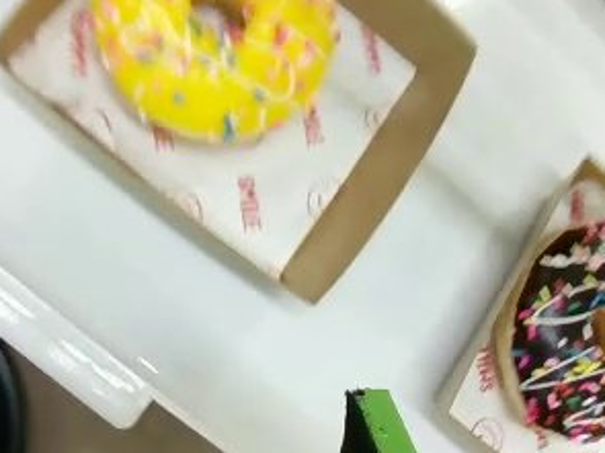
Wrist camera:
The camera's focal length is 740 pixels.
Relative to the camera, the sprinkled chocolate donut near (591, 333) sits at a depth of 288 mm.
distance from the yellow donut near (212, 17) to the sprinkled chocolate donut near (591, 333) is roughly 196 mm
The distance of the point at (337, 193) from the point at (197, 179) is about 55 mm.
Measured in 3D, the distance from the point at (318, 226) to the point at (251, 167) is 34 mm.
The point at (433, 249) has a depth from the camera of 307 mm.
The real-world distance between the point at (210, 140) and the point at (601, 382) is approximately 185 mm.
